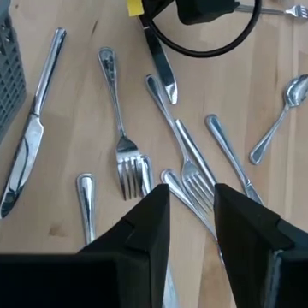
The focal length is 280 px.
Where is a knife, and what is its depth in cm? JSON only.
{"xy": [29, 140], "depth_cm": 29.6}
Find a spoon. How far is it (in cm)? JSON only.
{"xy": [281, 115], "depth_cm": 43.6}
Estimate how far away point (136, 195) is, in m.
0.332
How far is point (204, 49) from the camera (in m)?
0.405
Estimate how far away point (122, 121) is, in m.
0.341
